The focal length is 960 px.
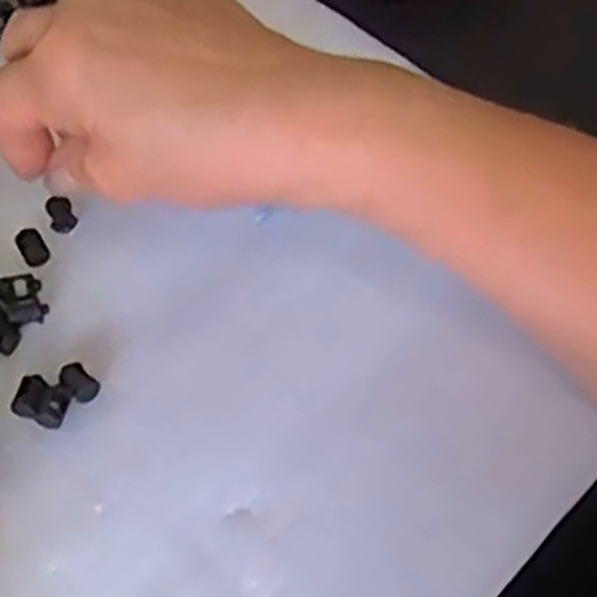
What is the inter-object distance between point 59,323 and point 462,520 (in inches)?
6.18

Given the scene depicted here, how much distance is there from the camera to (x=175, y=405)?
1.094ft

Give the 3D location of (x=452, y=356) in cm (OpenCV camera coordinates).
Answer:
(5.4, 2.0, 33.8)

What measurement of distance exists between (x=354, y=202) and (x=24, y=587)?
15.6 centimetres

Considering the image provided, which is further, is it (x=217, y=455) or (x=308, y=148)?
(x=217, y=455)

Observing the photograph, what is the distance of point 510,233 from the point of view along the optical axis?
0.968ft

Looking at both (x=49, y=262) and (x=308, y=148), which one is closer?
(x=308, y=148)

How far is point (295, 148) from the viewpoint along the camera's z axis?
0.942 feet

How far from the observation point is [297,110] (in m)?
0.284

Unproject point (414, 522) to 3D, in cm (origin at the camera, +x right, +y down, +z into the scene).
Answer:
(3.8, 7.3, 31.4)

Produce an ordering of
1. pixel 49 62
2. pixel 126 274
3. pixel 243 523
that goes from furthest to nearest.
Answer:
pixel 126 274 > pixel 243 523 > pixel 49 62

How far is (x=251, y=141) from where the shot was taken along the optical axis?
28.6cm

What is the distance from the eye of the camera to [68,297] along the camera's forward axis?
0.354 metres

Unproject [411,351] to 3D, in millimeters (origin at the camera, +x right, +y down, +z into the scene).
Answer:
(40, 19, 339)

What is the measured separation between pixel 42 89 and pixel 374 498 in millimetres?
167

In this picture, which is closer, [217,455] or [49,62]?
[49,62]

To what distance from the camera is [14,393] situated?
0.331m

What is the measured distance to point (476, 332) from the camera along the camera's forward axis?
0.342 metres

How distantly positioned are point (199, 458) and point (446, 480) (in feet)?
0.272

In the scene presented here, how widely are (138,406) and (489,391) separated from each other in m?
0.121

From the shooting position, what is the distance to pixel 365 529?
31.4 cm

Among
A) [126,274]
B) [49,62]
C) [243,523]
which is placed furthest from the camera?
[126,274]

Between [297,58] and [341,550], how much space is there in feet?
0.514
